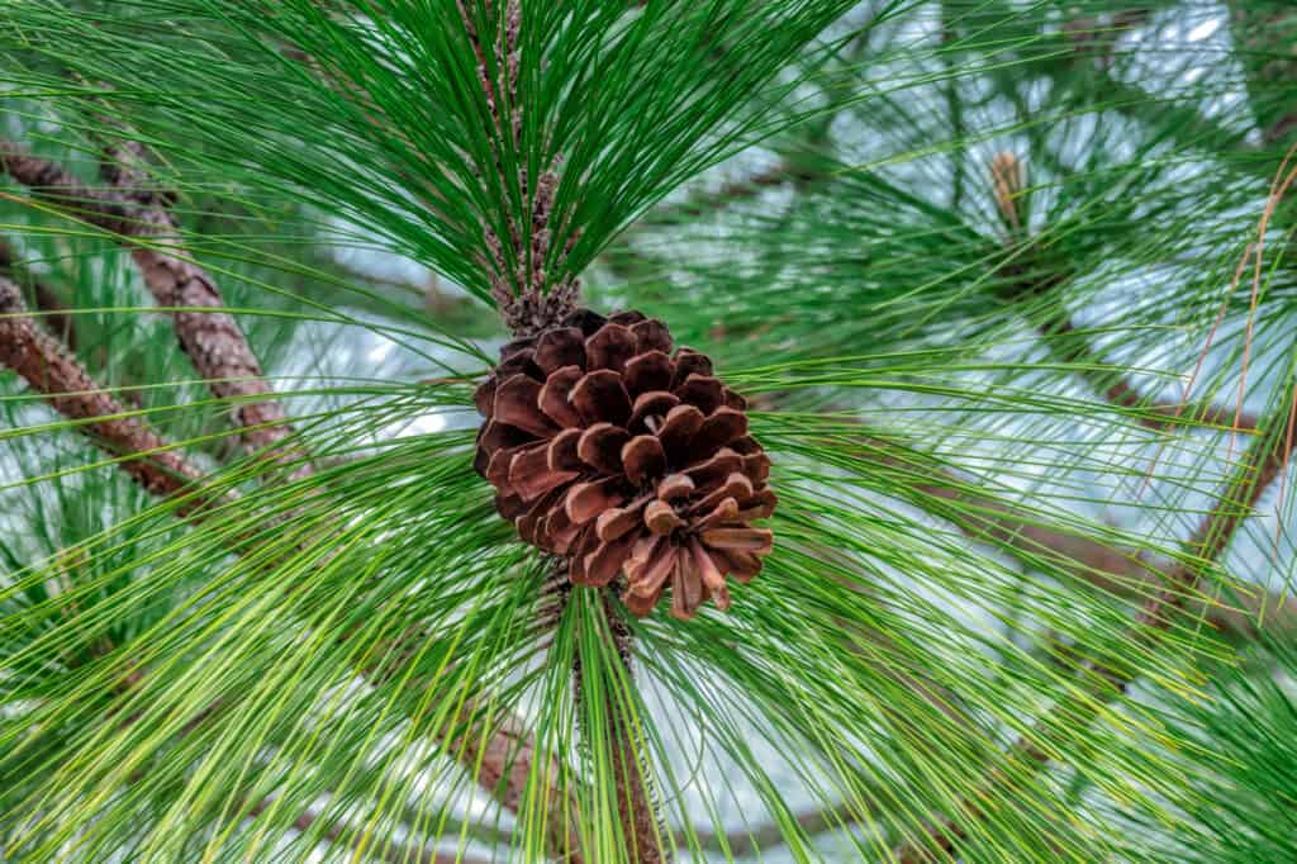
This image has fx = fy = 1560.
Can you tell whether the brown pine cone at (627, 460) is broader than 3 inches?
a) No
b) Yes
b) Yes
Find the depth of the brown pine cone at (627, 460).
a) 34.1 inches
b) 68.6 inches
c) 16.9 inches
c) 16.9 inches
